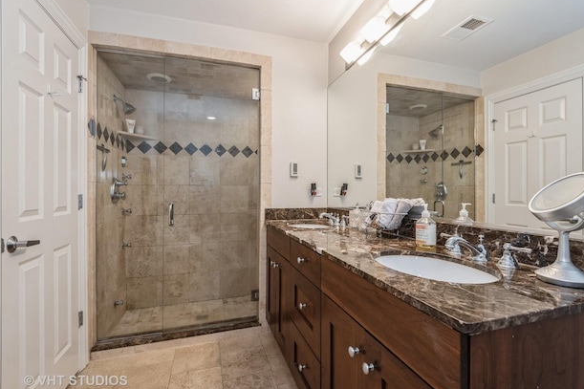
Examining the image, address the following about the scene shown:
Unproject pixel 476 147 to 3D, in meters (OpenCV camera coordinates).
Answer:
(0.78, -0.20, 1.14)

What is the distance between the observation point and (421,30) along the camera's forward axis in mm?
1443

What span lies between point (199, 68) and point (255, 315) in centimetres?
210

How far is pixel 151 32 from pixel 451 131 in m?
2.12

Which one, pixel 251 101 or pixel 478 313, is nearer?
pixel 478 313

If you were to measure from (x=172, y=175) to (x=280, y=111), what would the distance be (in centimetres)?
118

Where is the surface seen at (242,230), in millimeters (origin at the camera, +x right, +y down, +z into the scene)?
(-461, 339, 2549)

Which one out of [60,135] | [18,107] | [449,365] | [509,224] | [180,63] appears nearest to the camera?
[449,365]

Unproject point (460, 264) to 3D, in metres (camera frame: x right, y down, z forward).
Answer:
(0.60, 0.25, 0.95)

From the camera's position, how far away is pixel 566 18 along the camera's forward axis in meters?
0.85

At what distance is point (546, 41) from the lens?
0.90m

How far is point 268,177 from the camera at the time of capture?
2240 millimetres

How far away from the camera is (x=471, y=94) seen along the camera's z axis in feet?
3.82

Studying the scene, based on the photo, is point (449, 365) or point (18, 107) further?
point (18, 107)

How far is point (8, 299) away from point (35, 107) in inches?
33.6

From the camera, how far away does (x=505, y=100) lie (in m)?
1.03

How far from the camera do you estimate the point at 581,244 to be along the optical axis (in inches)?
30.1

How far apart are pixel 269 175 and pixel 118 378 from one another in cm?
163

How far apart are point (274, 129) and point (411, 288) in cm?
182

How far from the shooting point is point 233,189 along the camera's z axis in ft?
8.49

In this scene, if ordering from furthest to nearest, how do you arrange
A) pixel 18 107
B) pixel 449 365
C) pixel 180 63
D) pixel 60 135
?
pixel 180 63 → pixel 60 135 → pixel 18 107 → pixel 449 365

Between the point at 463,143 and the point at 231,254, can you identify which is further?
the point at 231,254

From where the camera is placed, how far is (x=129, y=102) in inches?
94.6
